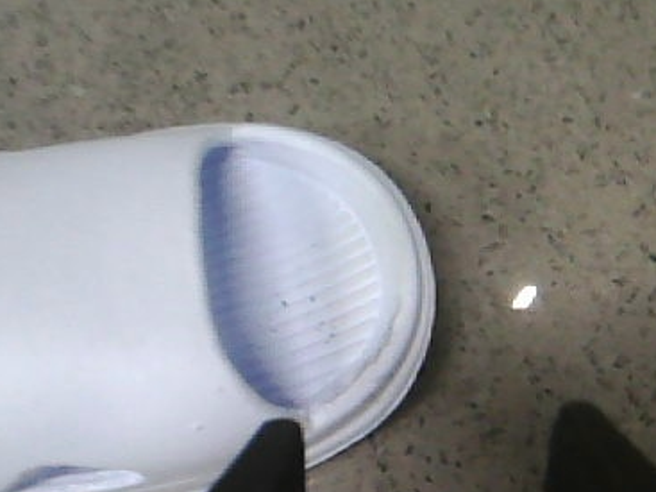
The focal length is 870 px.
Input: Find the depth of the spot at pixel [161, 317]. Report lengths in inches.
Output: 7.6 inches.
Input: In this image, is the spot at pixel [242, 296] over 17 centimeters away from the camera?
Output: Yes.
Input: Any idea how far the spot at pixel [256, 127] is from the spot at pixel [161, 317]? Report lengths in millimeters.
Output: 64 millimeters.
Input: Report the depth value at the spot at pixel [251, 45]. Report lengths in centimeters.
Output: 27.6 centimeters.
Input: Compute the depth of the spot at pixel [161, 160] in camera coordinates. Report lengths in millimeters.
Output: 217 millimeters.
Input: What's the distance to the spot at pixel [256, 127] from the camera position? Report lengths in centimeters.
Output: 23.3 centimeters.
